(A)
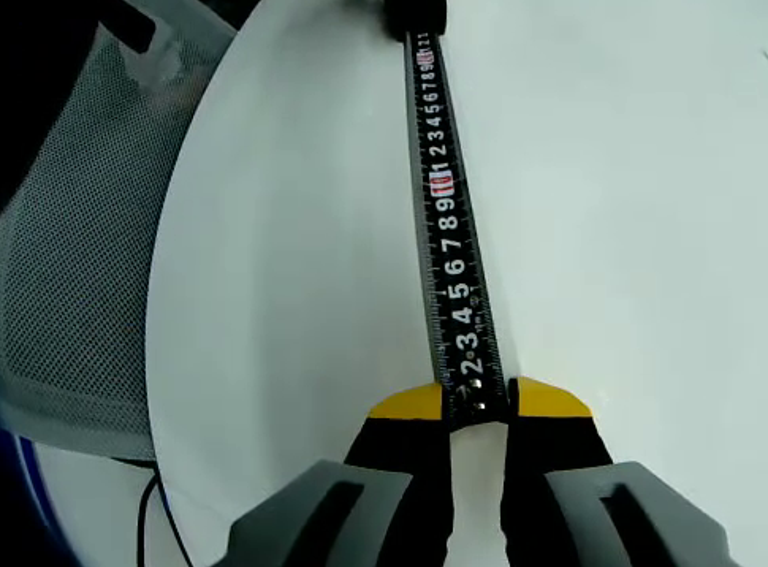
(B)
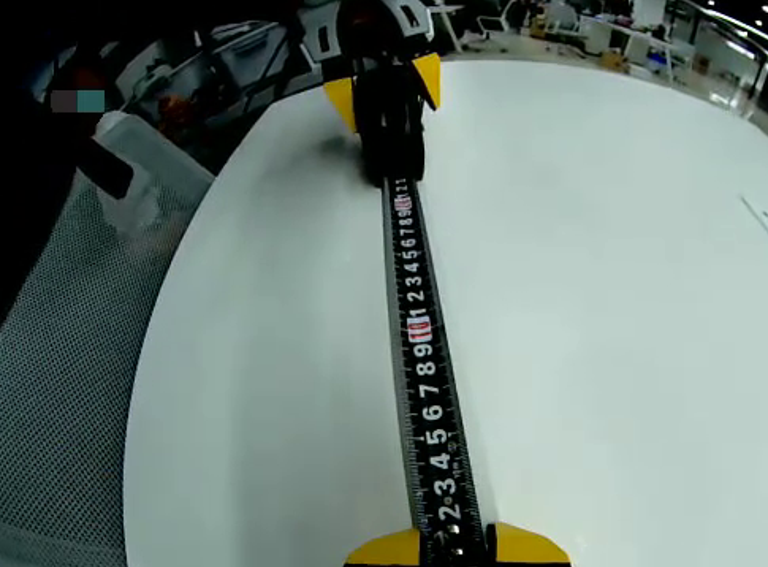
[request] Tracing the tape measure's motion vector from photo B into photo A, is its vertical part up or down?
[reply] Up
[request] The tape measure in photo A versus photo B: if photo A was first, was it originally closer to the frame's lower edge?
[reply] No
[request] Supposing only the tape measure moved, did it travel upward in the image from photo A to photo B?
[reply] No
